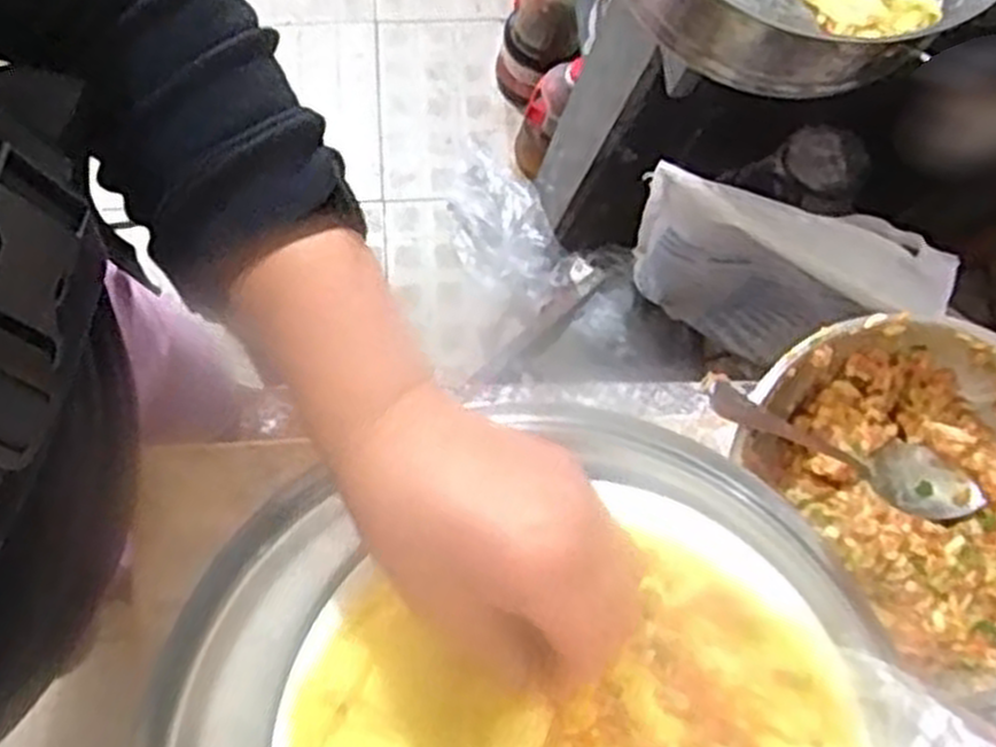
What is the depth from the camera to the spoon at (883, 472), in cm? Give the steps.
Edge pixels: (715, 379), (979, 515)
Physical span across the line of sight ≈ 15.1 cm
Span in the image = √((979 - 715)² + (515 - 379)²) = 297 px
Focal length ≈ 920 px
Depth = focal length × physical span / span in the image = 920 × 15.1 / 297 = 46.8 cm
